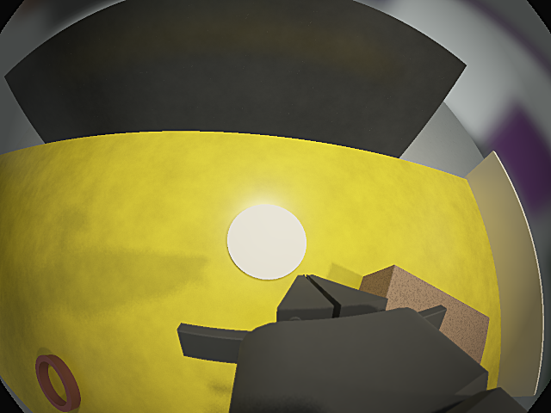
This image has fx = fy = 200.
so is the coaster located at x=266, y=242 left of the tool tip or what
Yes.

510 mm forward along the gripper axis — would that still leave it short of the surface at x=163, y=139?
No.

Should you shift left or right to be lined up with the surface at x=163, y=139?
Looks like left.

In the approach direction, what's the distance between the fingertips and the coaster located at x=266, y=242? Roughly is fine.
Around 12 cm forward.

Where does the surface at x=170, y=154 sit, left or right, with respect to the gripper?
Left, that's it.

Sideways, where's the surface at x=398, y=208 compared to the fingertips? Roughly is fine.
Something like 21 cm to the right.

